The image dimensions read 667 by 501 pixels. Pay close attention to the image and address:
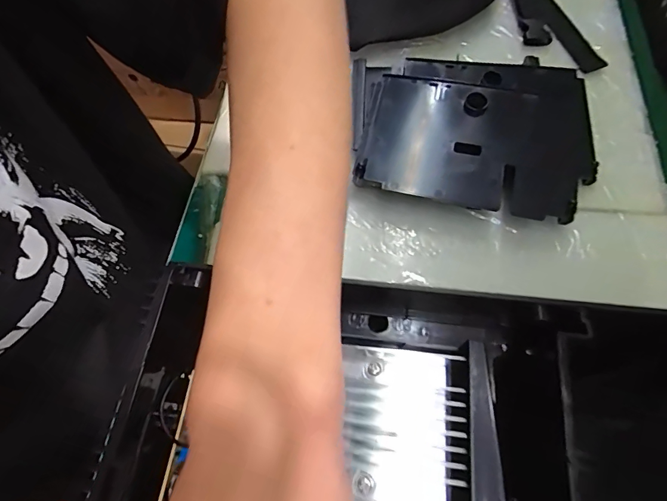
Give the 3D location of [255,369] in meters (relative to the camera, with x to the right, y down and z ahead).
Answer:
(-0.025, 0.038, 0.124)

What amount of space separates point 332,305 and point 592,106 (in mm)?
387

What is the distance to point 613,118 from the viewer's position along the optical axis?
0.38 m

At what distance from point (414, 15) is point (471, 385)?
0.41 meters

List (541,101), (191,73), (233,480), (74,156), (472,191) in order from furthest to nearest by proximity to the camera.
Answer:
(541,101) → (472,191) → (74,156) → (191,73) → (233,480)

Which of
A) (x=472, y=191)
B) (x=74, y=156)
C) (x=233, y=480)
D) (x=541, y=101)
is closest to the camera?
(x=233, y=480)

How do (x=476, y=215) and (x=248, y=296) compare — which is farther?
(x=476, y=215)

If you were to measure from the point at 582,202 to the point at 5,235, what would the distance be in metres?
0.41

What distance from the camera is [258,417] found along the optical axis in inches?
4.68

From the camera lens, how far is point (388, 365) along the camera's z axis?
0.20 m

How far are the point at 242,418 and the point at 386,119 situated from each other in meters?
0.29

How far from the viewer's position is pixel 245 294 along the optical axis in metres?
0.13

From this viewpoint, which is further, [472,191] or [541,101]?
[541,101]

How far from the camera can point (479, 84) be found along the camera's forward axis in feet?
1.18

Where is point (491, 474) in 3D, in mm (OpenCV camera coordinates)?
(62, 88, 154)

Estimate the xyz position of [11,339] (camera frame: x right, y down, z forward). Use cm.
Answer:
(-19.6, 5.4, 23.7)

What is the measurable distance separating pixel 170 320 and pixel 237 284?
0.295 feet

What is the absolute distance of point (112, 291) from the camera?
12.56 inches

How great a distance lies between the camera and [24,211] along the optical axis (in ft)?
0.72

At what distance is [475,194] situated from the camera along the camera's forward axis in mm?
318

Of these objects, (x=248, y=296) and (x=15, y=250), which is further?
(x=15, y=250)

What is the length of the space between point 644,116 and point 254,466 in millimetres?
470

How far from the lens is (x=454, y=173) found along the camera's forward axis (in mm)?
325
